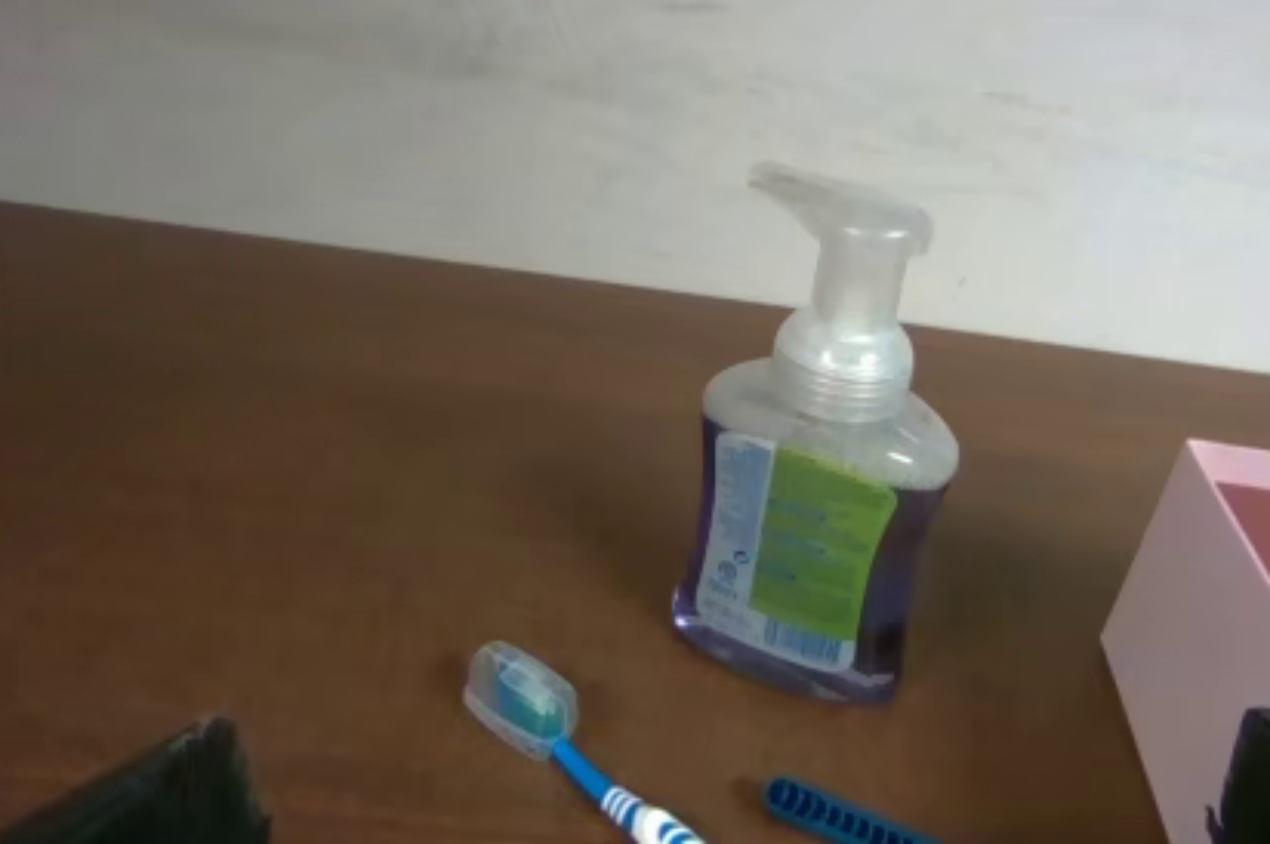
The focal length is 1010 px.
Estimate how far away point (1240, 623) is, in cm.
28.7
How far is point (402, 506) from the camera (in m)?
0.403
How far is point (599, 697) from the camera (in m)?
0.328
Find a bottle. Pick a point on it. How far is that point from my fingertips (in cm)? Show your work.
Where the fingertips would meet: pixel (740, 769), depth ≈ 9.5 cm
Bottle: pixel (830, 454), depth ≈ 29.2 cm
Forward = object depth - fingertip depth = 29.2 - 9.5 = 19.7 cm
Right of the fingertips ≈ 2.4 cm
Down from the fingertips ≈ -2.2 cm
Straight-line distance = sqrt(forward^2 + right^2 + down^2) = sqrt(19.7^2 + 2.4^2 + (-2.2)^2) = 20.0 cm
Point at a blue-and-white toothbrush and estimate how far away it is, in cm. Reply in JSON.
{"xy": [522, 706], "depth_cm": 29.9}
